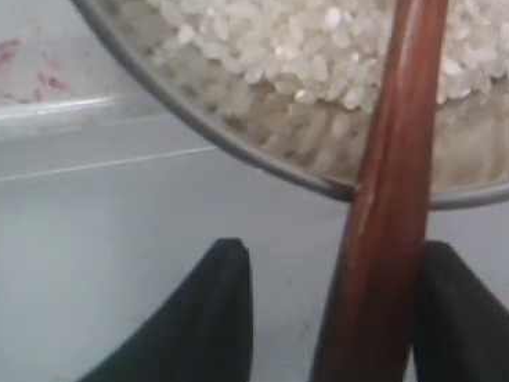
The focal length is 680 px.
(1) alignment move for the wooden spoon, in metres?
Solution: 0.004 right / 0.000 down
